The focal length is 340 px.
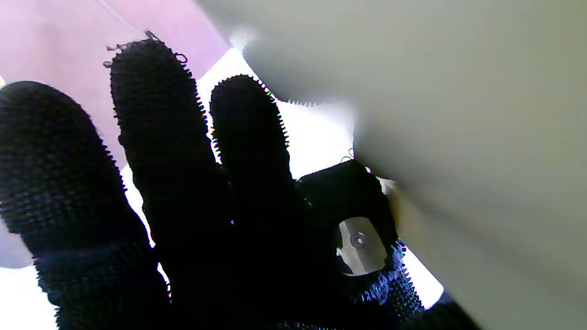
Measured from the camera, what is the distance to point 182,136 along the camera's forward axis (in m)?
0.09

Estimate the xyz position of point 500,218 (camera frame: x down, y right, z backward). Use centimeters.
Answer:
(0.9, 3.6, -5.7)

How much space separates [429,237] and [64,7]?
0.62 meters

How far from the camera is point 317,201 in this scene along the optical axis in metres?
0.09

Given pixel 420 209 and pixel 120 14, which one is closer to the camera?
pixel 420 209

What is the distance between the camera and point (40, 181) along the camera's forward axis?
71 mm

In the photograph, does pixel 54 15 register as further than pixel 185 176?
Yes

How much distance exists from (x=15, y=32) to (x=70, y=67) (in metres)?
0.08

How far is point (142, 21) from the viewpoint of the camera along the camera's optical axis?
0.56 meters

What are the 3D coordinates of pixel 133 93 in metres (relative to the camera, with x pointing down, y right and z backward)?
(-0.017, -0.038, -0.081)

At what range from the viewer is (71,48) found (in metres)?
0.53

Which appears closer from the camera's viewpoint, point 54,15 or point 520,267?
point 520,267

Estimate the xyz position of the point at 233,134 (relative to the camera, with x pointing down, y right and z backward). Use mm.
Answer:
(-9, -17, -97)

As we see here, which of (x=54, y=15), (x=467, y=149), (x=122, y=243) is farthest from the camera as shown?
(x=54, y=15)

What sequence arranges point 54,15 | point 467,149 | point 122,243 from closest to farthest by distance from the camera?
point 467,149 → point 122,243 → point 54,15

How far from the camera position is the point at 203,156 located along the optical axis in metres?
0.09

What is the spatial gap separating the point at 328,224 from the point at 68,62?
593 mm

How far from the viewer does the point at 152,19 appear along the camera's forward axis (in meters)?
0.57

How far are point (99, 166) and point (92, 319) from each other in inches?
1.32

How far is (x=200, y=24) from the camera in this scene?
60.3cm

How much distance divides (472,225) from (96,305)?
0.268 ft

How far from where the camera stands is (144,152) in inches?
3.33
